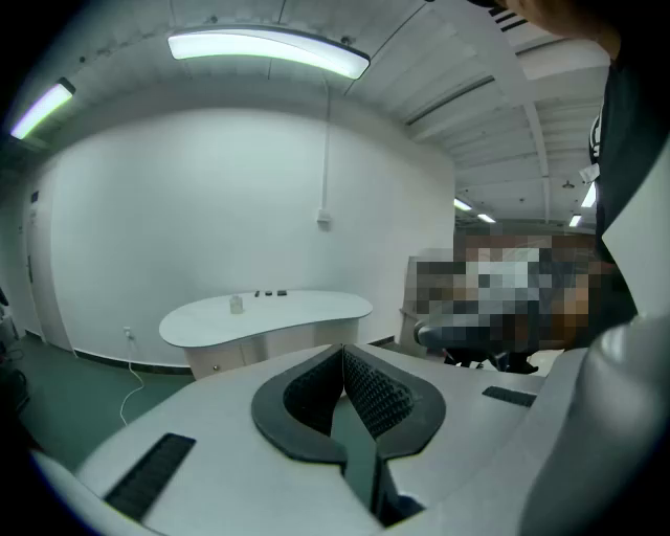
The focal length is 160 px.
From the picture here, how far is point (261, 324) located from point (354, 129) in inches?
66.77

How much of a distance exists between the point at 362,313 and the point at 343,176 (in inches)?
42.86

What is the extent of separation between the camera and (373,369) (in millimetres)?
76

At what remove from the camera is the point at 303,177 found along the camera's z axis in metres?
1.096

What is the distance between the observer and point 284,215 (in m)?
1.098

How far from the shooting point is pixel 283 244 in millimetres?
1131

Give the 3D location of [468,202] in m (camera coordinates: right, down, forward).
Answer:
(3.402, -1.691, 3.217)

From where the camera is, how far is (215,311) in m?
0.731

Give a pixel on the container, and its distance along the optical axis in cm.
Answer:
(238, 305), 74.1 cm

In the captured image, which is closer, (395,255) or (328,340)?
(328,340)

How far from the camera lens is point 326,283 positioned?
51.83 inches

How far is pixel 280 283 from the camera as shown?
3.826ft

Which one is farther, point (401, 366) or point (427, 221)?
point (427, 221)

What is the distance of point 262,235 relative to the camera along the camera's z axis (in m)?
1.061

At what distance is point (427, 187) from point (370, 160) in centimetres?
85.5

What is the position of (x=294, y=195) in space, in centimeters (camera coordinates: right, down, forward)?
(-31.4, -54.4, 109.9)

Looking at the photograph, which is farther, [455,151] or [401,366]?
[455,151]

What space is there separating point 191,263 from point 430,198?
245.0 centimetres
